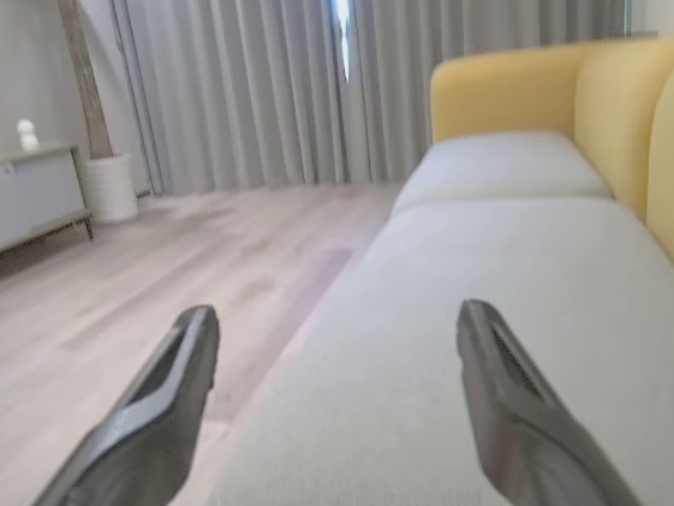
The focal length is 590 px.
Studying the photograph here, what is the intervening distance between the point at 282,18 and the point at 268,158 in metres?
0.830

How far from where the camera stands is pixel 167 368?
9.5 centimetres

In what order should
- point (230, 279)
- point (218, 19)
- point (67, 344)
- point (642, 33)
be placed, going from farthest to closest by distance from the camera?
point (218, 19), point (642, 33), point (230, 279), point (67, 344)

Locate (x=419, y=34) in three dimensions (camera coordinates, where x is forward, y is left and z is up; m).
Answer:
(3.370, -0.465, 1.229)

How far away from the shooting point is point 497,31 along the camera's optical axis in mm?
3268

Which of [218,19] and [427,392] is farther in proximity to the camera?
[218,19]

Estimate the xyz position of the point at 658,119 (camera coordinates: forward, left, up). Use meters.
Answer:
(1.248, -0.674, 0.279)

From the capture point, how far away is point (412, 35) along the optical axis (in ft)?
11.089

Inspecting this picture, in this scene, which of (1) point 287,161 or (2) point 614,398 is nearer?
(2) point 614,398

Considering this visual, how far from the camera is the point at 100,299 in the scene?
2117 mm

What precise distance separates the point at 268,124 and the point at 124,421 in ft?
12.382

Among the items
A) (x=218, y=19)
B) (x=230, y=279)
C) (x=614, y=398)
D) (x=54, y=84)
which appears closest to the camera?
(x=614, y=398)

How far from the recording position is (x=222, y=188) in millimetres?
3937

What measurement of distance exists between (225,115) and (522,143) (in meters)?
2.225

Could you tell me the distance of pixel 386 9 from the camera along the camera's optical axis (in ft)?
11.071

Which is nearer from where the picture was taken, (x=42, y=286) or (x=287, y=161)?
(x=42, y=286)

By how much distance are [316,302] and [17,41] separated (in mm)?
2289

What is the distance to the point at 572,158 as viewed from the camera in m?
1.824

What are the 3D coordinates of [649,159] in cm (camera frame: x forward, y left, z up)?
(131.6, -69.0, 20.7)

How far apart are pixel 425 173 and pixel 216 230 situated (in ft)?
4.501

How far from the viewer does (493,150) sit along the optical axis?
6.784 feet

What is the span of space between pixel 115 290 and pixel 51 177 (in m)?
0.874

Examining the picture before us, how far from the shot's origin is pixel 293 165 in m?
3.776
